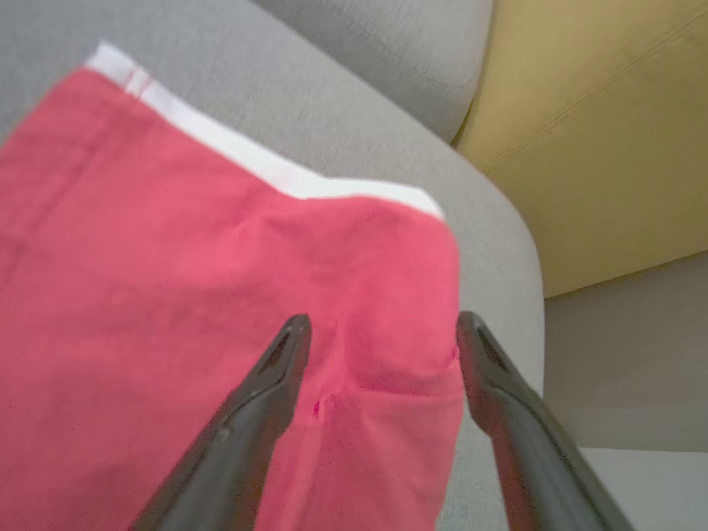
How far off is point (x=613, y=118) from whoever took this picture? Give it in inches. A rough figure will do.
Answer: Looks like 13 in.
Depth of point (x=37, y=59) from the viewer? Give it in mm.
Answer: Estimated at 173 mm.
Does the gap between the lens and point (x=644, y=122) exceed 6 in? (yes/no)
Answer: Yes.
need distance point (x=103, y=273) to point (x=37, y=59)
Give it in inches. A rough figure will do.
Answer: It's about 4 in.
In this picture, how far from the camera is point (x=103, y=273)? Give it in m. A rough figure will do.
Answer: It's roughly 0.15 m from the lens.
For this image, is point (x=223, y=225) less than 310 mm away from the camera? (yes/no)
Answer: Yes.
